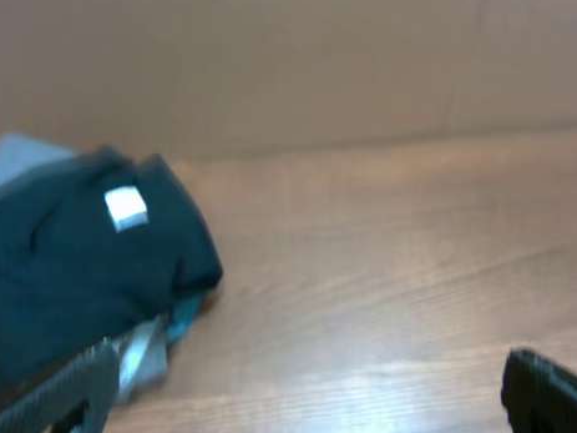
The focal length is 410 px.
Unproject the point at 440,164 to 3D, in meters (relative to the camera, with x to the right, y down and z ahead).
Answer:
(0.253, -0.087, 0.659)

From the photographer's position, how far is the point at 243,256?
534 mm

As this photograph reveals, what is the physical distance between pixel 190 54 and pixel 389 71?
28.4cm

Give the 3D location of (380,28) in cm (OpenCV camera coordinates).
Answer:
(12.5, -25.4, 54.0)

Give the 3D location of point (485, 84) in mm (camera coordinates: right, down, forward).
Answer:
(322, -216, 642)

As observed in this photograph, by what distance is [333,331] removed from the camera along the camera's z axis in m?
0.464

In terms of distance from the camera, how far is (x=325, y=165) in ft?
2.145

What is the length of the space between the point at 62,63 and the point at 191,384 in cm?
41.2

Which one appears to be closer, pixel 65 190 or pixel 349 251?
pixel 65 190

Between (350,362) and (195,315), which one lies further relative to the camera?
(195,315)

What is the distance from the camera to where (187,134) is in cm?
62.3

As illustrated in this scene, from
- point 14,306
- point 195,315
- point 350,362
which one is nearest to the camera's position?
point 14,306

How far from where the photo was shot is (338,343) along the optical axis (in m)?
0.455

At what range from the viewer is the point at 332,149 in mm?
681

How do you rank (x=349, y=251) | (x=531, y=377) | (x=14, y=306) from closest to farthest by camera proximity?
(x=531, y=377), (x=14, y=306), (x=349, y=251)

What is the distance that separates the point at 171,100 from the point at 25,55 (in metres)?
0.171

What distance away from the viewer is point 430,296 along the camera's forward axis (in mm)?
493

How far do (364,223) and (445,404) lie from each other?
9.94 inches

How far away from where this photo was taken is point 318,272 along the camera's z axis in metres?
0.518

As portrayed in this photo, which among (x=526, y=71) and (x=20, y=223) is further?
(x=526, y=71)

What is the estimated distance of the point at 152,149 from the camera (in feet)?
2.088

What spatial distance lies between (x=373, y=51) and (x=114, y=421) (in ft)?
1.789

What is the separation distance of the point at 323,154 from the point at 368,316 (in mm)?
299
